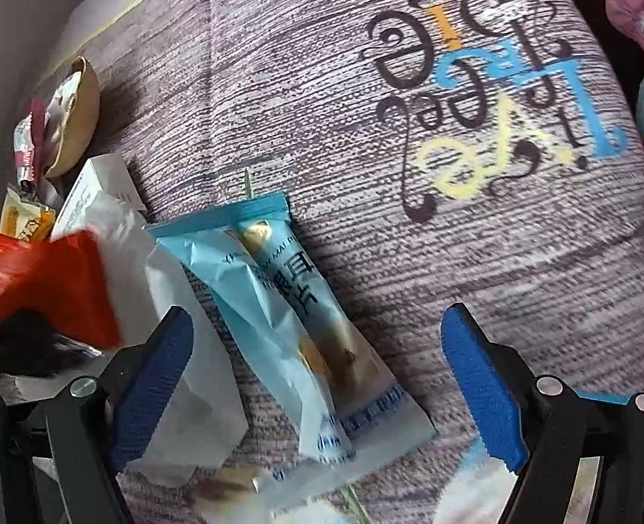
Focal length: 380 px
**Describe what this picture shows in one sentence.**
Two black gripper fingers with blue pads reach toward light blue snack packets on a patterned grey-violet cloth, with a red packet, white packaging and other small items at the left.

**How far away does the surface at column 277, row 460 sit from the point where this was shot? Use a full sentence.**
The image puts the surface at column 277, row 460 at a depth of 15.5 centimeters.

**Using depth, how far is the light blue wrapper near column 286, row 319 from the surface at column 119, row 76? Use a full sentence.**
In the real scene, the light blue wrapper near column 286, row 319 and the surface at column 119, row 76 are separated by 27.2 centimeters, point to point.

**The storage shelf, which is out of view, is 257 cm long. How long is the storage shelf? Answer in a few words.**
257 cm

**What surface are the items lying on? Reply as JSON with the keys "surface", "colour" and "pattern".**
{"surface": "cloth", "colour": "grey-violet", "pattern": "streaky wood-grain lines with printed musical notes and numbers"}

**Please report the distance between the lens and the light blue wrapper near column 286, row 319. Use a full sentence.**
The light blue wrapper near column 286, row 319 appears at a camera distance of 12.7 centimeters.

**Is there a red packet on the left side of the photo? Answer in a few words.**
Yes, there is.

